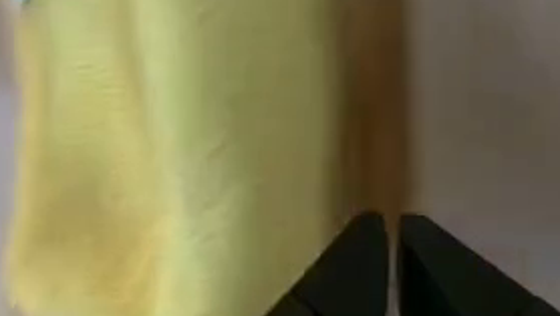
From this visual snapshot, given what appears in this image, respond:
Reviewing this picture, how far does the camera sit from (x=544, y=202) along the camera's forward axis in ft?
0.405

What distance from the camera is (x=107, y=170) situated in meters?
0.177

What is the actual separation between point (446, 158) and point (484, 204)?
1.2 centimetres

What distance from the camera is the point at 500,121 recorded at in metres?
0.125

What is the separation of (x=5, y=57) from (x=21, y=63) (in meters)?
0.022

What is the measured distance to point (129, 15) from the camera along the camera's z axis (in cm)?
16.2

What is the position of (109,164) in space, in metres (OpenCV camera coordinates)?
(-0.044, 0.001, 0.177)

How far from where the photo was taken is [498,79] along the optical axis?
4.86 inches

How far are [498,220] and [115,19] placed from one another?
104 mm

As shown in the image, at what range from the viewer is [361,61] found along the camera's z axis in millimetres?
138

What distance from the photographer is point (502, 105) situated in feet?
0.407

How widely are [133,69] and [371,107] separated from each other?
62mm

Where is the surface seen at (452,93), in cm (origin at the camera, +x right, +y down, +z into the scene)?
(3.5, -1.3, 12.9)

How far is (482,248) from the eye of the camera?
0.435 feet

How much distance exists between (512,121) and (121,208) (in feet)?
0.340

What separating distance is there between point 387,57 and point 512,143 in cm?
3.1

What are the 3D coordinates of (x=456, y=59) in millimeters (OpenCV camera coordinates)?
(35, -20, 127)

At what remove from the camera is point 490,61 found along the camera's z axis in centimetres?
12.3
